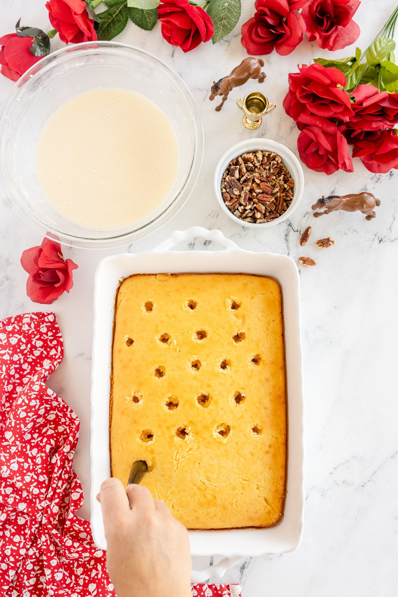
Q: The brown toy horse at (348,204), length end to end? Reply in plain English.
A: The length of the brown toy horse at (348,204) is about 0.09 meters.
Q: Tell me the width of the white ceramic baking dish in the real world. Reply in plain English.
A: The white ceramic baking dish measures 0.26 meters across.
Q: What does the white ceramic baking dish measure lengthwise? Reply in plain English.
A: The physical length of the white ceramic baking dish comes to roughly 0.40 meters.
